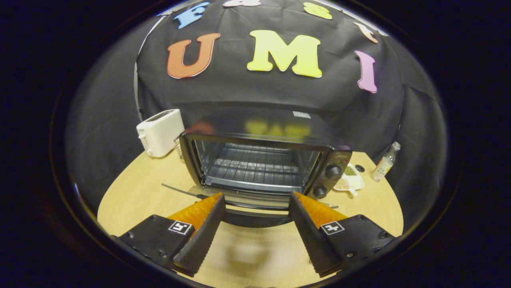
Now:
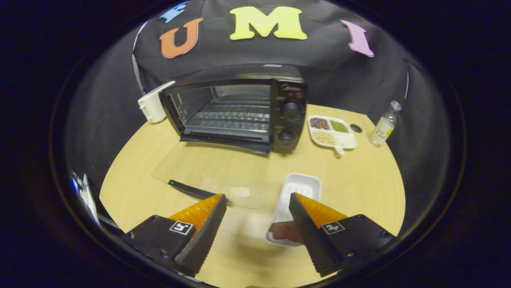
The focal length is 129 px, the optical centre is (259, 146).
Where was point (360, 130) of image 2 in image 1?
[363, 169]
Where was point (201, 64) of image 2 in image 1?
[210, 94]
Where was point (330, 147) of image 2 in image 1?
[345, 190]
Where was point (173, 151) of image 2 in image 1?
[190, 201]
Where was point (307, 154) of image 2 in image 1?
[329, 199]
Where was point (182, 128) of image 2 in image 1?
[202, 177]
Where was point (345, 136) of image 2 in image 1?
[354, 178]
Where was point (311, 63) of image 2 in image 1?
[322, 104]
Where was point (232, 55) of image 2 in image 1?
[246, 90]
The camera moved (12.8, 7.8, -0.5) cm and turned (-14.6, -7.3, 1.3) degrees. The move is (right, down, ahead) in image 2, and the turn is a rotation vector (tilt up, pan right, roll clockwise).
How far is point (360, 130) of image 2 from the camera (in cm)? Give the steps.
In image 1: (363, 169)
Lens distortion: too large to triangulate
Estimated depth ≈ 38.6 cm
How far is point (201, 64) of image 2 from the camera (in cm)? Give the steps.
In image 1: (210, 94)
Lens distortion: too large to triangulate
Estimated depth ≈ 50.0 cm
